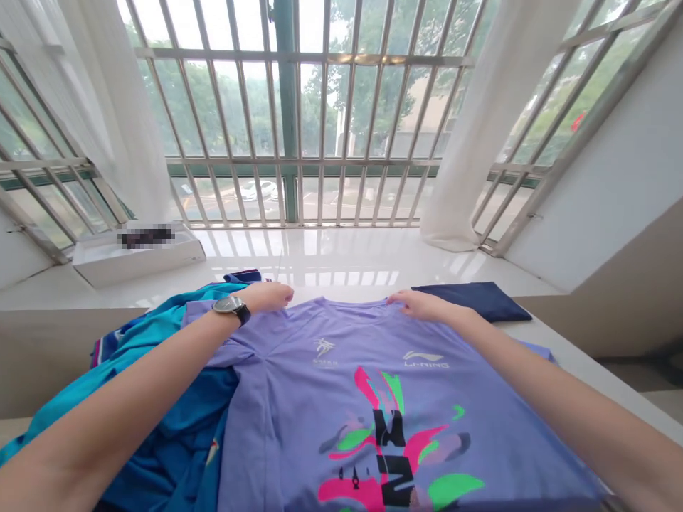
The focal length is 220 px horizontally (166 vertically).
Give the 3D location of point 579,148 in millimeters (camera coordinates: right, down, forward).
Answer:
(677, -412, 724)

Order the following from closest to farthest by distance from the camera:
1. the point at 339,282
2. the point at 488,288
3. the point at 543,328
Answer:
the point at 543,328, the point at 488,288, the point at 339,282

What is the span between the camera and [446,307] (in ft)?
1.34

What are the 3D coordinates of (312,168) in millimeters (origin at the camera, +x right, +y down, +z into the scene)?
(-136, -521, 982)

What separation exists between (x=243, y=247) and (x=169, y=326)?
1010mm

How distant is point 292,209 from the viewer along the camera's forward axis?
115.4cm

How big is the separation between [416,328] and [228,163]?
3.527 feet

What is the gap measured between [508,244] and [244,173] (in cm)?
118.6

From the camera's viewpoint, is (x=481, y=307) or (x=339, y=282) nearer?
(x=481, y=307)

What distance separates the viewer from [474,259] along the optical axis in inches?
45.28

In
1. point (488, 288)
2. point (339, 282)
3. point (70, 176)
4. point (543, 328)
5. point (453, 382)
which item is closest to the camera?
point (453, 382)

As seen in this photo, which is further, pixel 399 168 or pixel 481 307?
pixel 399 168

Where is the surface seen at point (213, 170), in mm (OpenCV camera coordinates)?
(-580, -506, 920)

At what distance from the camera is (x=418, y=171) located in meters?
1.09

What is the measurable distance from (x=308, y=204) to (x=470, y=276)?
0.93 metres

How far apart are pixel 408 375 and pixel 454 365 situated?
0.326 ft

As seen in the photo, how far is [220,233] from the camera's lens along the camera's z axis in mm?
1168

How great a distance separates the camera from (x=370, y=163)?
102.2 centimetres

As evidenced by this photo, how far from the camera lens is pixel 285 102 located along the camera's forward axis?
2.742ft

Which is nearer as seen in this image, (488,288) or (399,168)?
(488,288)

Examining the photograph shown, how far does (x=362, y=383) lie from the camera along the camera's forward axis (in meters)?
0.37

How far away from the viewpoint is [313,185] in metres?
1.04

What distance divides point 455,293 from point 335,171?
823 millimetres
